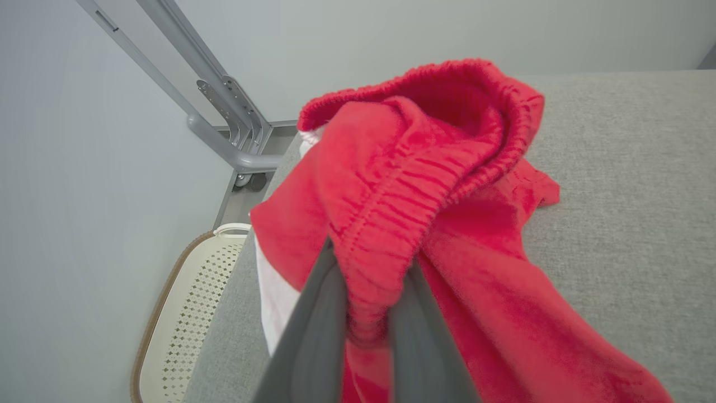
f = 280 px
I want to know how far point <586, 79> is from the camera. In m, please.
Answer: 0.20 m.
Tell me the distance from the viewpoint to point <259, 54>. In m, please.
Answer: 0.55 m.
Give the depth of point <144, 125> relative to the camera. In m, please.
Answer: 0.45 m.
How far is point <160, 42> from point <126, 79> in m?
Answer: 0.12 m.
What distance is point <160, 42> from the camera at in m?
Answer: 0.50 m.
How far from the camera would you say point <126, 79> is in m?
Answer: 0.42 m.
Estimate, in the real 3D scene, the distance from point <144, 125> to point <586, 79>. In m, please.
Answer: 0.59 m.
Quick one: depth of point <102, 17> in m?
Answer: 0.39 m.
